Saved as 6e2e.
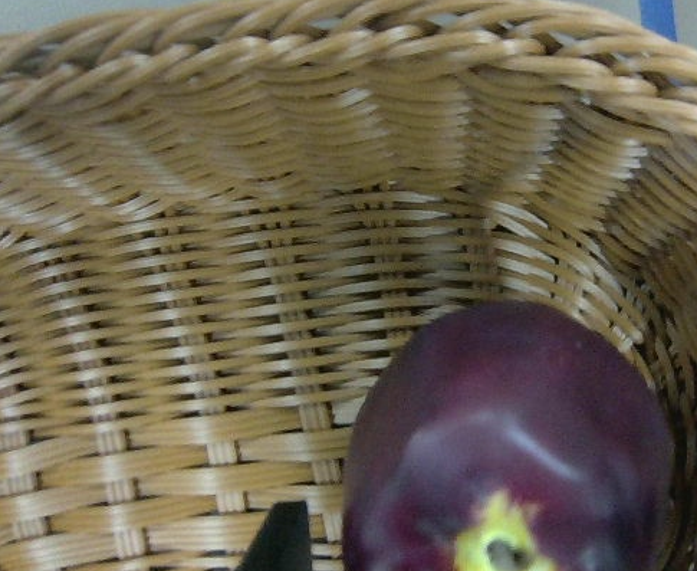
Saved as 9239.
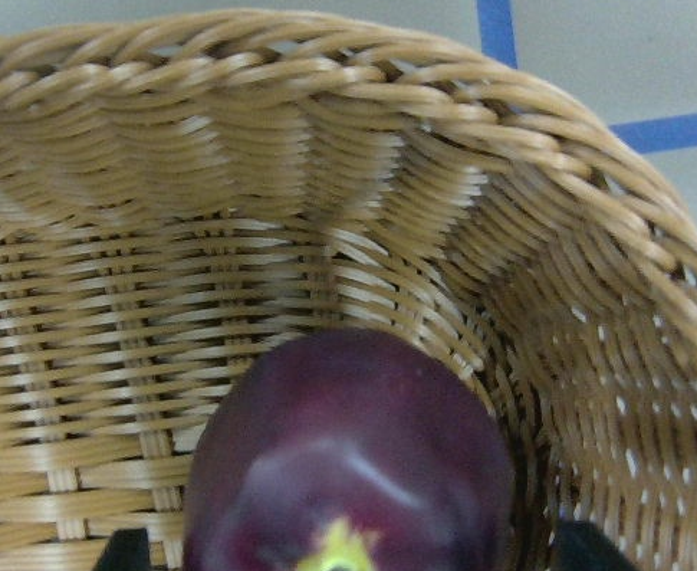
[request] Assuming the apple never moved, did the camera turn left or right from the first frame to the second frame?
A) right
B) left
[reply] A)
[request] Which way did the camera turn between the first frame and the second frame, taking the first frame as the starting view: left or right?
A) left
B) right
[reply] B)
